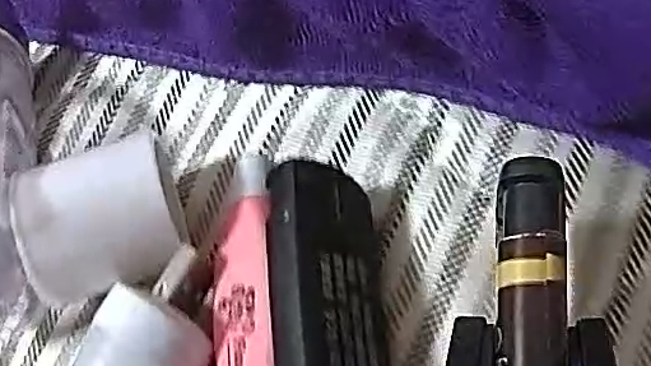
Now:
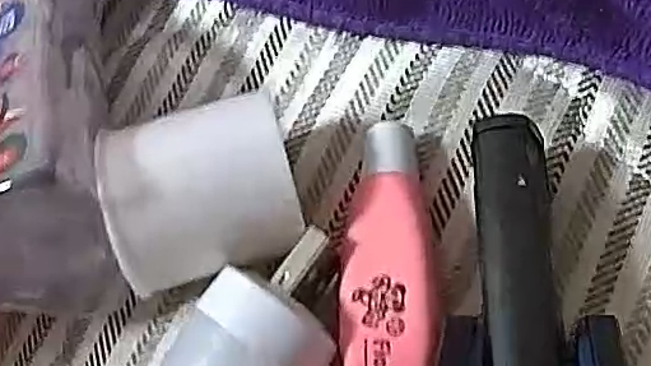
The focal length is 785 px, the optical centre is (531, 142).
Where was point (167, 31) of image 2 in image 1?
[89, 87]
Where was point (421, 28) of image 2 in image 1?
[294, 73]
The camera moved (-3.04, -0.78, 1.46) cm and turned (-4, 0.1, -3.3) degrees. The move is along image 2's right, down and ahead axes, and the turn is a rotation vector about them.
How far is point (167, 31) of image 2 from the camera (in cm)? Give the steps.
Match in image 1: (89, 87)
Lens distortion: too large to triangulate
Depth: about 16.0 cm
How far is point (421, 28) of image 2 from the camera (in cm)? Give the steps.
Match in image 1: (294, 73)
Lens distortion: too large to triangulate
Depth: about 15.1 cm
